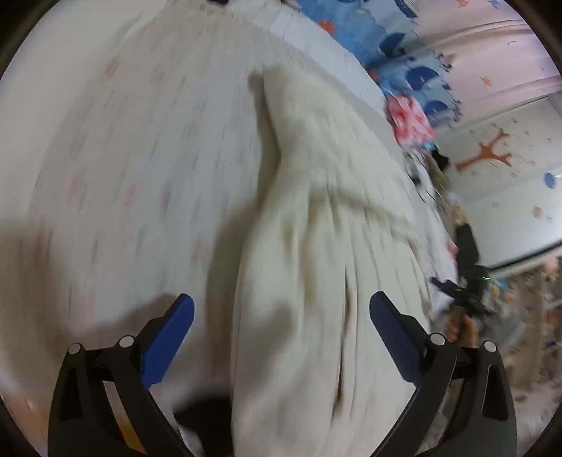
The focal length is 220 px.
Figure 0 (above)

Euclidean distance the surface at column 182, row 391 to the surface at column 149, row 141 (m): 0.20
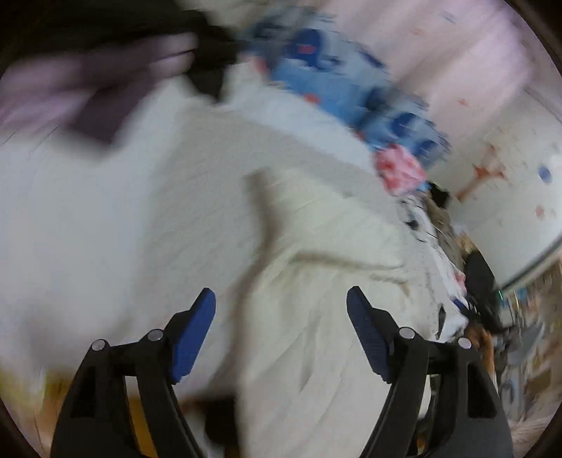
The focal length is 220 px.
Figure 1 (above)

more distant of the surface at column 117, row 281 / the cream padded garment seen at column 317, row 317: cream padded garment seen at column 317, row 317
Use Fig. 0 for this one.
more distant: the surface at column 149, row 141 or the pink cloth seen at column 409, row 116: pink cloth seen at column 409, row 116
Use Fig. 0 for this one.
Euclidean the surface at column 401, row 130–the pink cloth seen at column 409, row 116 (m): 0.10
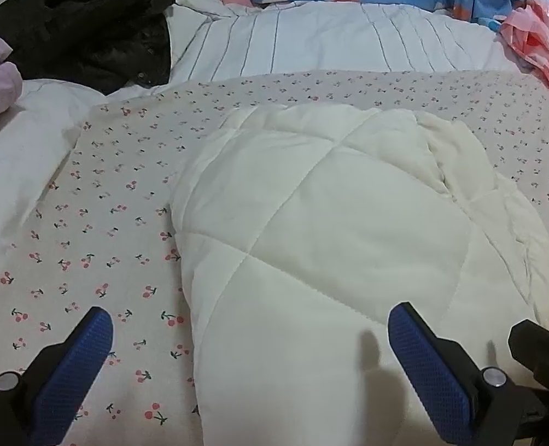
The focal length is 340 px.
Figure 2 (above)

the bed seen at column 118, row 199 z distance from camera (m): 0.38
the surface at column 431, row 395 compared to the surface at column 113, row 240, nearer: surface at column 431, row 395
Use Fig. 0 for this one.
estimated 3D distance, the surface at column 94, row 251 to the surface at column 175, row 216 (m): 0.07
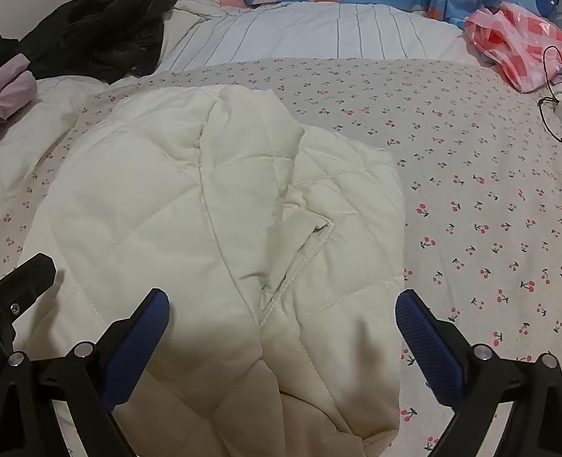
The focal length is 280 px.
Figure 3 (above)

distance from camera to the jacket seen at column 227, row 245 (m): 0.16
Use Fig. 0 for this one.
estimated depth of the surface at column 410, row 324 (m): 0.08
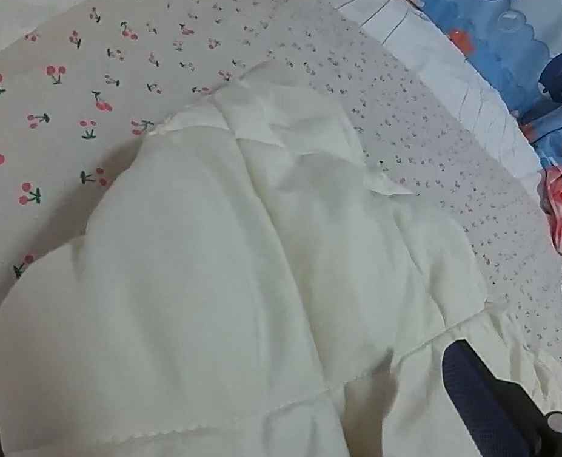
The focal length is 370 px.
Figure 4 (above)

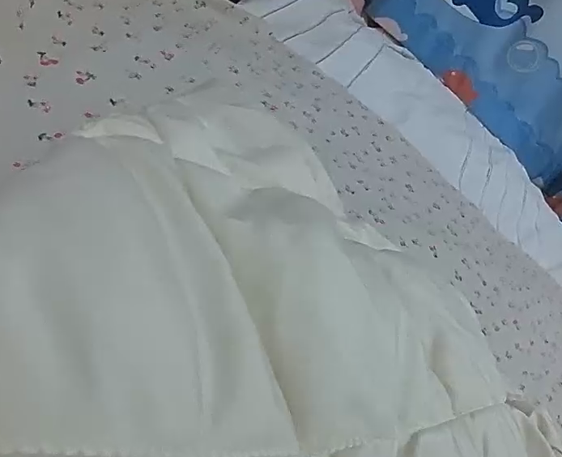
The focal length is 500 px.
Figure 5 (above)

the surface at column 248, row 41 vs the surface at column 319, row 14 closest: surface at column 248, row 41
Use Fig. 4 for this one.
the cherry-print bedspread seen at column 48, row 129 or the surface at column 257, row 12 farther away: surface at column 257, row 12
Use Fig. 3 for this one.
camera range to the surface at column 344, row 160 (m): 0.26
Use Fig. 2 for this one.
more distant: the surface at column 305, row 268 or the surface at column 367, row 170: surface at column 367, row 170
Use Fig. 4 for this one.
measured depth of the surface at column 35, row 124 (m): 0.16
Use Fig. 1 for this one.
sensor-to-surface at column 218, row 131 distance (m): 0.50
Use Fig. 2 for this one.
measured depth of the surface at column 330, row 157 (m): 0.20
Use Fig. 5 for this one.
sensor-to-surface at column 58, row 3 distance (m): 0.33
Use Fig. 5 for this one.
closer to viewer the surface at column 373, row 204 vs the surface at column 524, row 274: surface at column 373, row 204
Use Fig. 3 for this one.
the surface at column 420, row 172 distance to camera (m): 0.32
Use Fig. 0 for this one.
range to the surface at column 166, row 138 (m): 0.16
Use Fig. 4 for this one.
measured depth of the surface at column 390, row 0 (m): 0.78
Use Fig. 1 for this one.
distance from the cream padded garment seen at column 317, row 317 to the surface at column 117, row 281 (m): 0.31
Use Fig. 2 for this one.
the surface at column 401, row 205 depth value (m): 0.18
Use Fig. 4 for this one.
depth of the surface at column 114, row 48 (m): 0.23
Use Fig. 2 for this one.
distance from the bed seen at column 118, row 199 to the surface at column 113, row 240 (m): 0.07
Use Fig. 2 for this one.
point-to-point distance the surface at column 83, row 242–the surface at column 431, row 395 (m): 0.36
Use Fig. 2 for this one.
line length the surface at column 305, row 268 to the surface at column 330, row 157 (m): 0.08
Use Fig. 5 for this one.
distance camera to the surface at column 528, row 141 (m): 1.16
